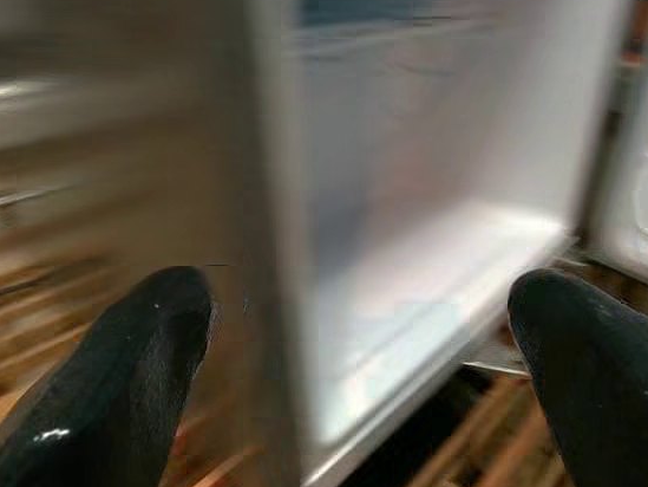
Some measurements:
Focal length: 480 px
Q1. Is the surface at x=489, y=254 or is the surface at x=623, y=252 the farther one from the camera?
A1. The surface at x=489, y=254, it's more distant.

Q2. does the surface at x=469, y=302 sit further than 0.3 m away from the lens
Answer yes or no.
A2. yes

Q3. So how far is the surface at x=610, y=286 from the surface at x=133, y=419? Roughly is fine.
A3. About 0.43 m.

